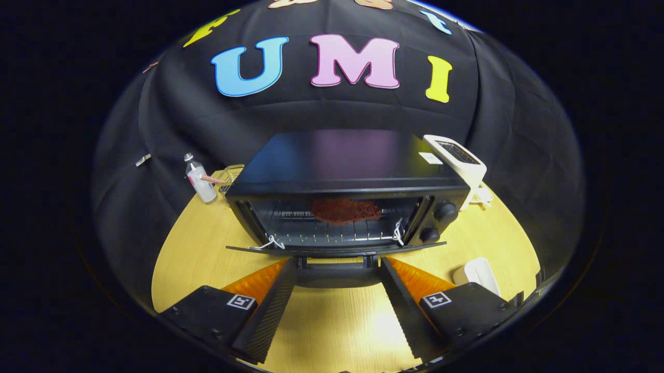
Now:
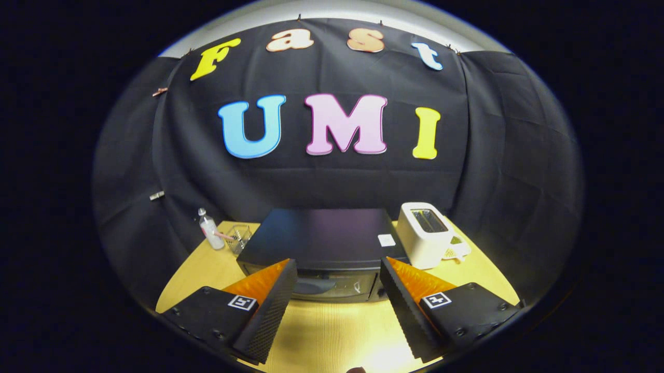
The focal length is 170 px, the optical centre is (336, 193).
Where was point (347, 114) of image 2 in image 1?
[357, 51]
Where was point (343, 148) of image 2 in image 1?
[353, 80]
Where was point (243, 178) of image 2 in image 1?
[237, 118]
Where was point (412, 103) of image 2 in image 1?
[424, 51]
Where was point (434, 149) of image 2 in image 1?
[446, 95]
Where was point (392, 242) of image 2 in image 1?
[438, 161]
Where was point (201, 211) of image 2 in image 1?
[187, 156]
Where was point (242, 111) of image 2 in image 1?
[238, 54]
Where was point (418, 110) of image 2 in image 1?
[430, 57]
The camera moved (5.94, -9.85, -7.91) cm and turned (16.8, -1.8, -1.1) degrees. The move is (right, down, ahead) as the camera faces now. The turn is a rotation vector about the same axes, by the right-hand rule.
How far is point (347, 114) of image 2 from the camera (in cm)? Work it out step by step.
In image 1: (357, 51)
Lens distortion: too large to triangulate
Depth by eye ≈ 65.1 cm
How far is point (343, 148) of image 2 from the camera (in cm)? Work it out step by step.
In image 1: (353, 80)
Lens distortion: too large to triangulate
Depth by eye ≈ 71.1 cm
